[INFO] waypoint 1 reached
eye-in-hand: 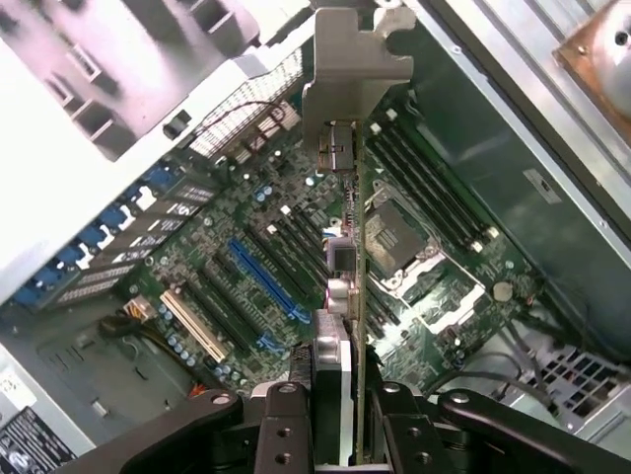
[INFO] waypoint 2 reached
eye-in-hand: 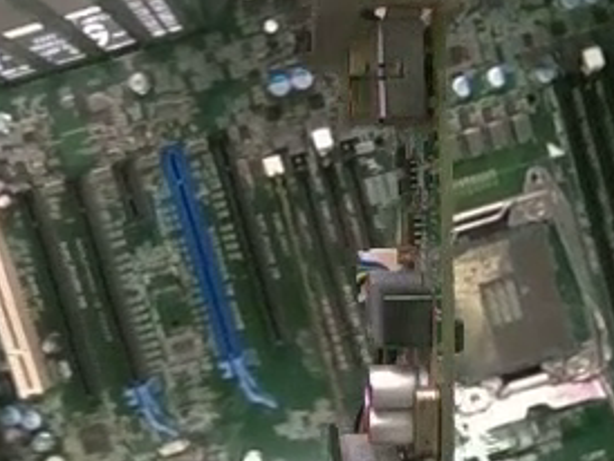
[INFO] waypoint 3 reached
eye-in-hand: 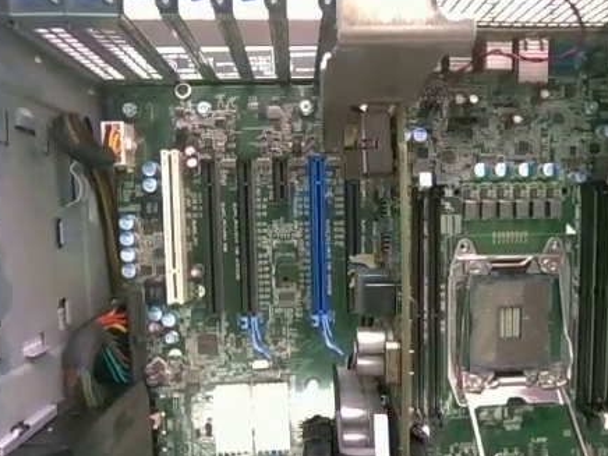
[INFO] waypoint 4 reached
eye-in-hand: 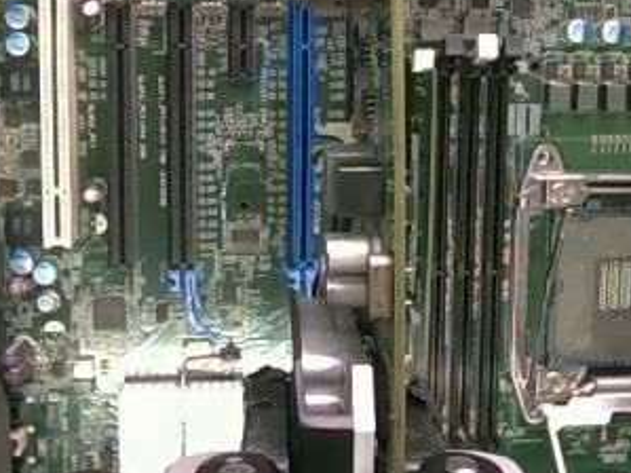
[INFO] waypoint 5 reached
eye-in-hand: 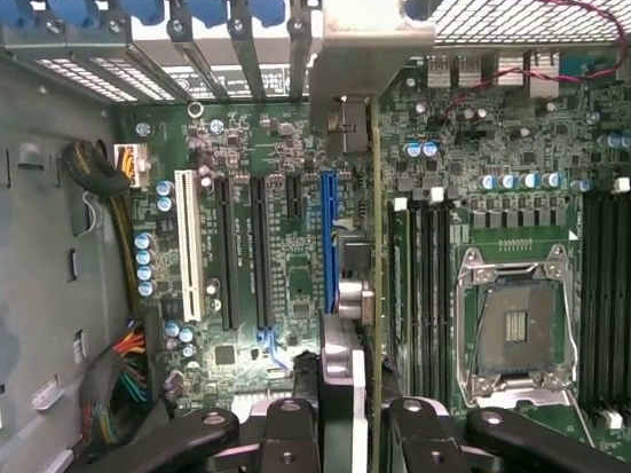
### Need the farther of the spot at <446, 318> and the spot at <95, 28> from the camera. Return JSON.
{"result": "spot at <446, 318>"}

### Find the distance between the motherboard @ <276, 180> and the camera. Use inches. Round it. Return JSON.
{"result_in": 10}

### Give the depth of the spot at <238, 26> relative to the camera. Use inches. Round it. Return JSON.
{"result_in": 6}

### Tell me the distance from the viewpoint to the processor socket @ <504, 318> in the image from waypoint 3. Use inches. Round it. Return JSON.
{"result_in": 13}

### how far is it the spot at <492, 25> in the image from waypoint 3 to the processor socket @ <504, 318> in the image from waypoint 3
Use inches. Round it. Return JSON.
{"result_in": 7}

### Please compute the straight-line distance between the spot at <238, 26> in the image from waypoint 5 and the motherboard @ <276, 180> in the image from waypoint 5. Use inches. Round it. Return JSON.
{"result_in": 5}

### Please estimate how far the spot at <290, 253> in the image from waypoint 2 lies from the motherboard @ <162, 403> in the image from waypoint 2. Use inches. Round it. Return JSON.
{"result_in": 3}

